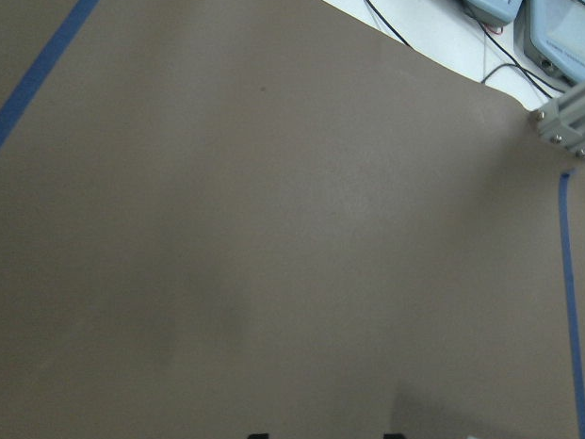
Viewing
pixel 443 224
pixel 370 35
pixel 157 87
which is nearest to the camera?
pixel 157 87

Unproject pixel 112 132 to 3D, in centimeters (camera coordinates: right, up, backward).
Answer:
(-10.2, 4.9, -24.9)

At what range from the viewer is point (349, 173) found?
0.303m

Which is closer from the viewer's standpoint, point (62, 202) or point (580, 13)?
point (62, 202)

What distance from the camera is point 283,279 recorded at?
254 millimetres

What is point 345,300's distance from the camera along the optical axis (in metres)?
0.265

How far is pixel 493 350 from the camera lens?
0.956 feet

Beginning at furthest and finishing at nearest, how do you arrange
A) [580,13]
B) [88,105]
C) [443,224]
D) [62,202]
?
1. [580,13]
2. [443,224]
3. [88,105]
4. [62,202]

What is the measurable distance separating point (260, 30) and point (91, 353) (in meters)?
0.244

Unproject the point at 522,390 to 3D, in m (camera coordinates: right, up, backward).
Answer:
(0.153, -0.114, -0.288)

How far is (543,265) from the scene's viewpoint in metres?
0.342

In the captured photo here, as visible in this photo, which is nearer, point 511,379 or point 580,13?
point 511,379

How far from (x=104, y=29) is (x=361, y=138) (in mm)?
183

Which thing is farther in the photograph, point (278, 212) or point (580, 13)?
point (580, 13)

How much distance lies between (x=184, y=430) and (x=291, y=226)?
12.5cm

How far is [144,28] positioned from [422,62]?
0.230 metres

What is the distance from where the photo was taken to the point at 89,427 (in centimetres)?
19.2

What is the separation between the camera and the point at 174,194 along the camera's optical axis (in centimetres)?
24.9

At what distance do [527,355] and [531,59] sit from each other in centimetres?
52.2

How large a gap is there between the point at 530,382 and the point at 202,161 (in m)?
0.261

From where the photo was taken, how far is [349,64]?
1.131 feet

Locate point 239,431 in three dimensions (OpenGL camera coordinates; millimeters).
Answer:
(-26, -104, -214)

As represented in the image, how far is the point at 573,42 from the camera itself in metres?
0.664
